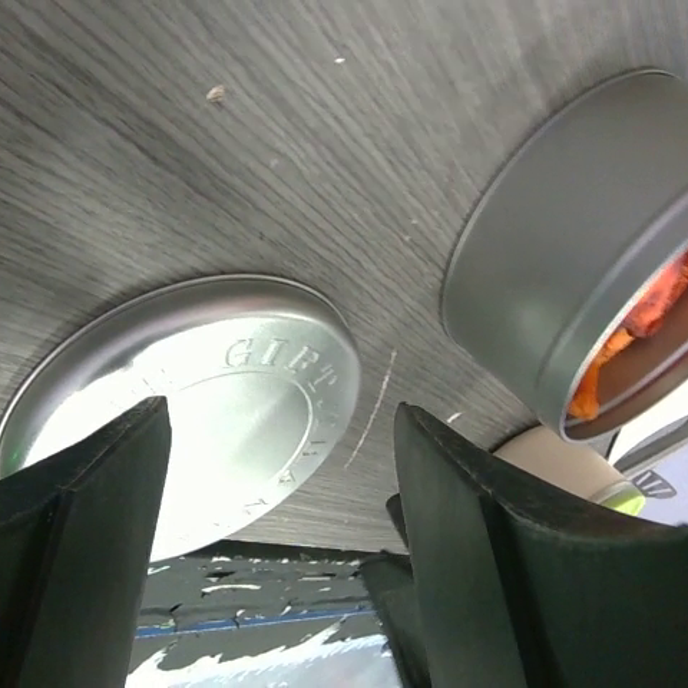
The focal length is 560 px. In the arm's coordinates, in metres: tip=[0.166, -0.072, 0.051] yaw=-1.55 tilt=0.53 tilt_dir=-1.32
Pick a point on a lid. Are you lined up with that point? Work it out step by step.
Lid: at (251, 357)
Where the gripper would land: (232, 344)
Offset right in the picture ≈ 0.006 m
Offset up in the picture ≈ -0.008 m
Picture right, in the arm's axes = (cos(yaw), sin(yaw)) = (cos(-1.55), sin(-1.55)) = (0.021, -1.000)
Picture up, in the arm's axes = (-sin(yaw), cos(yaw)) = (1.000, 0.021)
Move = offset right × picture right + offset up × picture up = 0.006 × (0.021, -1.000) + (-0.008) × (1.000, 0.021) = (-0.008, -0.006) m
New position = tip + move = (0.166, -0.072) + (-0.008, -0.006) = (0.158, -0.078) m
Length of the move = √((-0.008)² + (-0.006)²) = 0.010 m
Lined up (within 0.02 m)? 0.010 < 0.02, so yes
